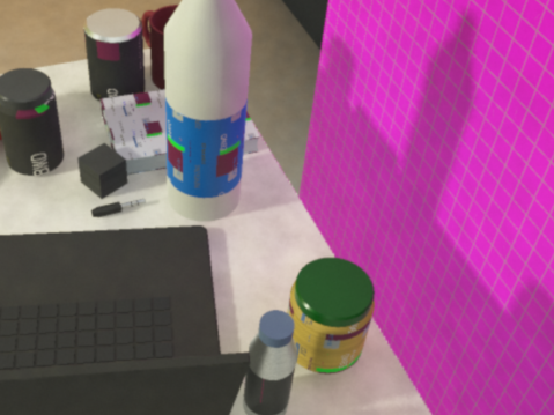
**Question:** For this image, determine the depth of the plug at <115, 208>.
a) 44.3 cm
b) 21.7 cm
c) 90.5 cm
**Answer:** c

**Question:** From where this photo was taken, how far away is the cube at <103, 170>?
a) 412.3 cm
b) 193.1 cm
c) 90.5 cm
d) 880.2 cm
**Answer:** c

**Question:** Which has the lower depth value, point <425, 372> or the bottle at <271, 369>?
a) the bottle at <271, 369>
b) point <425, 372>
**Answer:** a

**Question:** Which one is more distant from the lens: point <214, 228> or point <256, 59>?
a) point <256, 59>
b) point <214, 228>
**Answer:** a

**Question:** Would you say point <37, 279> is behind point <85, 128>, depth-wise, from the camera's view?
a) No
b) Yes
**Answer:** a

